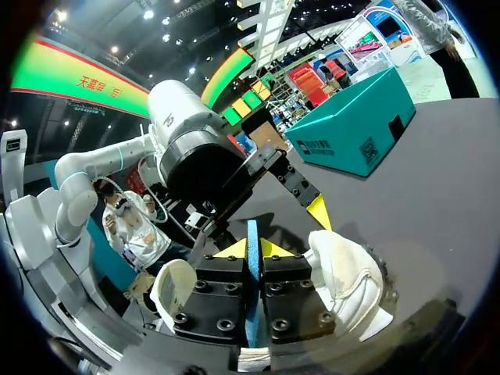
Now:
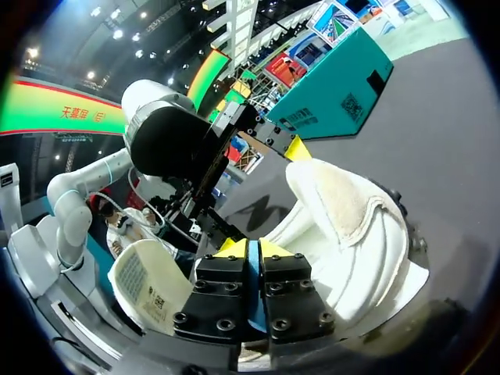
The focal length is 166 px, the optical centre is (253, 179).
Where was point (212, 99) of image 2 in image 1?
[229, 96]
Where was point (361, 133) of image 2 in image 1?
[372, 177]
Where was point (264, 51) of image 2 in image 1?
[289, 58]
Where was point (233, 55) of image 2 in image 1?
[257, 57]
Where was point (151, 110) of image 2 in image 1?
[194, 145]
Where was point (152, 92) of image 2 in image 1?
[183, 102]
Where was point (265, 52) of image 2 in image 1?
[289, 59]
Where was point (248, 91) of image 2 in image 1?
[268, 93]
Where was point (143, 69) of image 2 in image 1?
[167, 54]
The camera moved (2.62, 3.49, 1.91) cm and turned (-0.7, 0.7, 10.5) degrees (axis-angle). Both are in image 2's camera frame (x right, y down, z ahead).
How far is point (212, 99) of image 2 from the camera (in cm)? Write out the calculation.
Same point in image 1: (229, 96)
Lens distortion: too large to triangulate
Estimated depth ≈ 685.4 cm
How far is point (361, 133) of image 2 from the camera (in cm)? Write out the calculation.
Same point in image 1: (372, 177)
Lens distortion: too large to triangulate
Estimated depth ≈ 24.5 cm
